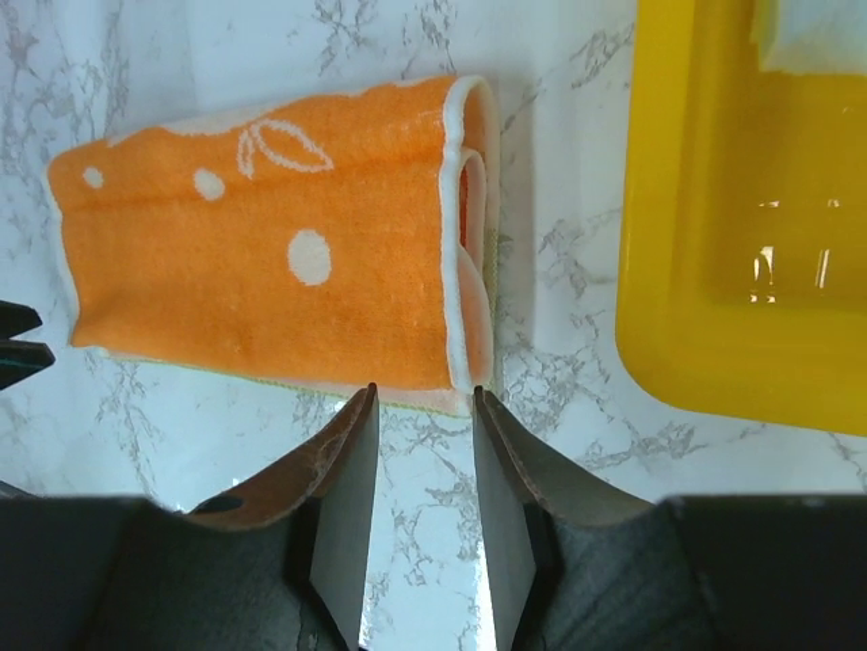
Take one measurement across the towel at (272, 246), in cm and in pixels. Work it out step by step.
Physical size ≈ 12.0 cm
Edges: (272, 105), (272, 380)
Size in pixels = 380 - 105 = 275 px
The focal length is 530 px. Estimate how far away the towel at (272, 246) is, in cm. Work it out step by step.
Distance = focal length * physical size / size in pixels = 530 * 12.0 / 275 = 23.1 cm
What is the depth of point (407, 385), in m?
0.21
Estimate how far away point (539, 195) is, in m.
0.19
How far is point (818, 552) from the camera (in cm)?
3.2
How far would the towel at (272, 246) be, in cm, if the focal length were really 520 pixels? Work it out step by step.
Distance = focal length * physical size / size in pixels = 520 * 12.0 / 275 = 22.7 cm
